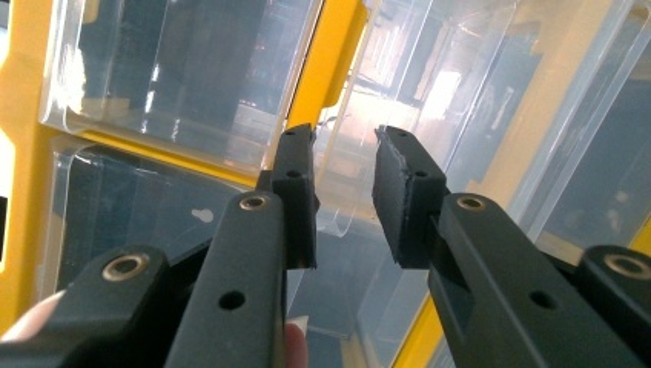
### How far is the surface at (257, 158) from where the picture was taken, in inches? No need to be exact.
about 5 inches

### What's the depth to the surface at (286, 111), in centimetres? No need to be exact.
about 13 centimetres

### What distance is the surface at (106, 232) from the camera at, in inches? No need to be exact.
about 6 inches

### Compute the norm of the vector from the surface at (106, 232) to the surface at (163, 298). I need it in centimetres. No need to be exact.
about 11 centimetres

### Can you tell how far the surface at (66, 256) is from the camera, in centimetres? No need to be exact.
about 14 centimetres

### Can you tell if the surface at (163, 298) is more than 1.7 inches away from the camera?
yes

